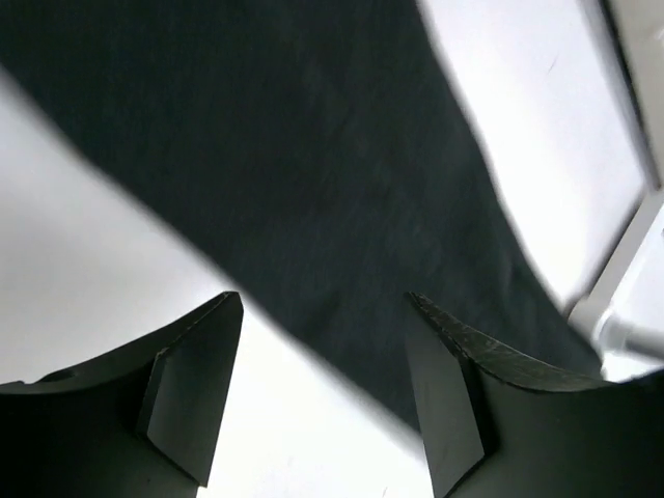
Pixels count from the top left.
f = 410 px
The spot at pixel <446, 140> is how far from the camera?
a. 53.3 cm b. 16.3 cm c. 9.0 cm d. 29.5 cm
d. 29.5 cm
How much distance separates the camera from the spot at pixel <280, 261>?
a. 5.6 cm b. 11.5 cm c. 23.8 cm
c. 23.8 cm
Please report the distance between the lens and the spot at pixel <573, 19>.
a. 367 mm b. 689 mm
a. 367 mm
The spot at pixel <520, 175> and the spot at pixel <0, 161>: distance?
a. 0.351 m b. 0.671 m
a. 0.351 m
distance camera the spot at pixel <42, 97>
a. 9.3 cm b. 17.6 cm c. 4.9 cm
b. 17.6 cm
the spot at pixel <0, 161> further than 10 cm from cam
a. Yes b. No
a. Yes
